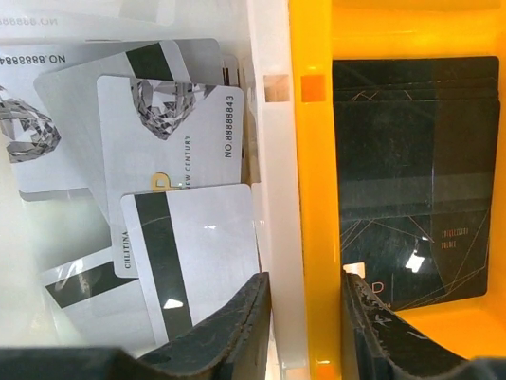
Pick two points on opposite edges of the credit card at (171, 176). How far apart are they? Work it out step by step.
Real span ~ 5.6 cm
Opposite edges: (105, 176), (240, 176)
Span in the image = 240 - 105 = 135 px
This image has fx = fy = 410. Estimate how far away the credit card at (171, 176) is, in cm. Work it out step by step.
Depth = focal length * real span / span in the image = 410 * 5.6 / 135 = 17.0 cm
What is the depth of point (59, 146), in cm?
16.8
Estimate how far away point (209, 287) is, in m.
0.195
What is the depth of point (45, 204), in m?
0.176
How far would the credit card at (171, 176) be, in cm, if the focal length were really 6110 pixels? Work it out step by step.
Depth = focal length * real span / span in the image = 6110 * 5.6 / 135 = 253.5 cm
